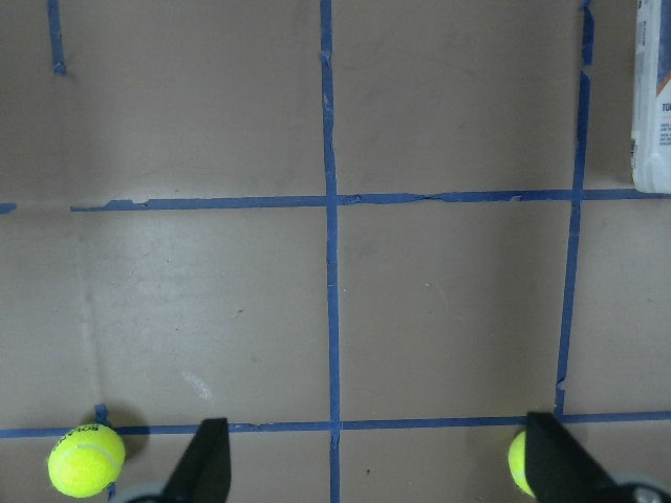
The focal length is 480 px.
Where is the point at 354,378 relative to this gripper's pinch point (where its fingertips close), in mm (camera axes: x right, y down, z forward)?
(3, 76, 344)

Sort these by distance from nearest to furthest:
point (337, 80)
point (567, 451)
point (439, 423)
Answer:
1. point (567, 451)
2. point (337, 80)
3. point (439, 423)

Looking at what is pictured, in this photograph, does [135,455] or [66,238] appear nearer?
[66,238]

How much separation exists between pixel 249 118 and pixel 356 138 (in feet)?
0.334

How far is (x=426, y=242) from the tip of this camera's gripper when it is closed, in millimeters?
331

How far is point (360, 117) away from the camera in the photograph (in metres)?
0.451

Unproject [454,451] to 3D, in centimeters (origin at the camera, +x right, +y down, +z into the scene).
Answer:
(12.1, 21.9, 52.2)

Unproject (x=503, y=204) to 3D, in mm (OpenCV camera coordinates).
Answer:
(157, -42, 469)

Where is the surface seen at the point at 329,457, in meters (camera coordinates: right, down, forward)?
(-0.013, 0.226, 0.522)

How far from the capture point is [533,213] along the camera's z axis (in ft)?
1.547

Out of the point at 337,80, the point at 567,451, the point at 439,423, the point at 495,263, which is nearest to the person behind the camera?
the point at 567,451

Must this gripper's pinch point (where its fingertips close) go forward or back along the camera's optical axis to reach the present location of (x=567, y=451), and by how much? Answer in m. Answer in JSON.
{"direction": "back", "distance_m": 0.038}

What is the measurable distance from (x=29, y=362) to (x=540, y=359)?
527 millimetres

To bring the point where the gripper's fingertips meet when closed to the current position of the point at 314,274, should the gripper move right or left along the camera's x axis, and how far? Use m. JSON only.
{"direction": "left", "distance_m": 0.038}

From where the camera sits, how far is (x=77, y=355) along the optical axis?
49.5 cm

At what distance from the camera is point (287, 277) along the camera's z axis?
1.577 ft

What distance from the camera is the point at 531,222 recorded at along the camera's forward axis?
0.473 meters

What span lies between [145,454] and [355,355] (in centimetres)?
25.1

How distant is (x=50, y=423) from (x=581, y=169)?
599 millimetres

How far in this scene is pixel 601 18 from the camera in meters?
0.436

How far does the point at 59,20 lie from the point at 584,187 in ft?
1.670

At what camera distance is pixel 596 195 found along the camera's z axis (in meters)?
0.469

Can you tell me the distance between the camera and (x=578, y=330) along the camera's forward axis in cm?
49.7

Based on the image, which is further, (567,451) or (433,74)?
(433,74)

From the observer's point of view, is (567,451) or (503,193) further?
(503,193)

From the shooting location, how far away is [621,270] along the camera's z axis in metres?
0.484

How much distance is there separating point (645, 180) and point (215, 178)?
388mm
